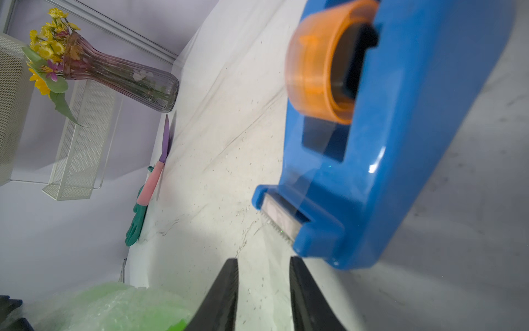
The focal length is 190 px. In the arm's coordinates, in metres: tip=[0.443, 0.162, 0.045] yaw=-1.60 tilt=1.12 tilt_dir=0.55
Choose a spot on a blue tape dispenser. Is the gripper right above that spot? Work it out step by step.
Blue tape dispenser: pixel (390, 64)
Spot straight below the gripper: (299, 264)
Offset right in the image ≈ 0.075 m
Offset up in the image ≈ 0.053 m
Image right, in the arm's axes = (cos(yaw), sin(yaw)) = (cos(-1.60), sin(-1.60)) = (-0.029, -1.000)
Image up, in the arm's axes = (-sin(yaw), cos(yaw)) = (1.000, -0.029)
Move = offset right × image right + offset up × image up = 0.075 × (-0.029, -1.000) + 0.053 × (1.000, -0.029) = (0.051, -0.077) m
New position = tip + move = (0.443, 0.162) + (0.051, -0.077) = (0.494, 0.085) m
Length of the move = √(0.051² + (-0.077)²) = 0.092 m
Lined up (within 0.02 m)? 0.092 ≥ 0.02, so no
